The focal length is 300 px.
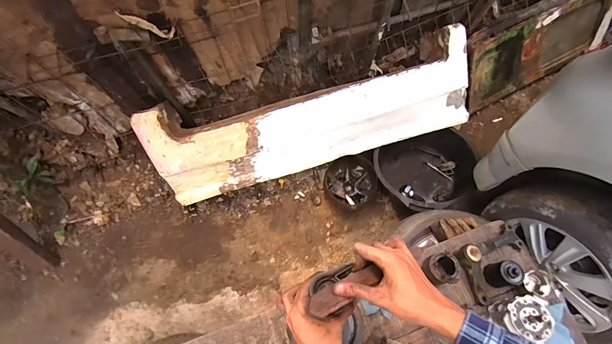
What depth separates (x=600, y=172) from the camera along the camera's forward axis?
2.554 ft

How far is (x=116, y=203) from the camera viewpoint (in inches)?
54.70

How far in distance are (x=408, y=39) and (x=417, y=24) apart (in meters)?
0.074

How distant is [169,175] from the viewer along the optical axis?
1.206 meters

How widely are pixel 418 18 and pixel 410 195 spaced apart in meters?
0.835

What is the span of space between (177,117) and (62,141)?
504 millimetres

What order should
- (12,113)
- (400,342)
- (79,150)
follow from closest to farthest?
(400,342), (12,113), (79,150)

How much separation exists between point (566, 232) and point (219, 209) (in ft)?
4.249

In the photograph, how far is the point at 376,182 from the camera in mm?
1402

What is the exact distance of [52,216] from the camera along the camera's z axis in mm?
1353

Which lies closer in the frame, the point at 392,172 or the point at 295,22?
the point at 295,22

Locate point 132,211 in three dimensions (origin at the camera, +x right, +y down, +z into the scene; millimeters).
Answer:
(-793, 180, 1390)

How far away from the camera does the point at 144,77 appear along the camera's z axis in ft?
3.310

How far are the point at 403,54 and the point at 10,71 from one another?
1.480 metres

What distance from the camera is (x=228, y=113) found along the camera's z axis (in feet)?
4.797

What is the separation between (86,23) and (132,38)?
13.7 centimetres

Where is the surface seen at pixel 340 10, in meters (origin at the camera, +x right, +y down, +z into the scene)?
(0.151, -0.699, 1.317)

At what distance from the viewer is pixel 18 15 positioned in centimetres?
80.1

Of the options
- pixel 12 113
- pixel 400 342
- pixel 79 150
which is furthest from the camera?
pixel 79 150

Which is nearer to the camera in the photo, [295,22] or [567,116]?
[567,116]

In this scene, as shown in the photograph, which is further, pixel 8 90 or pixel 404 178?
pixel 404 178

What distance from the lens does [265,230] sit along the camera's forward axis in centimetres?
137.6

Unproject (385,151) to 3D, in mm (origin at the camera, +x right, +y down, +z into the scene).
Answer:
(411, -107, 1560)
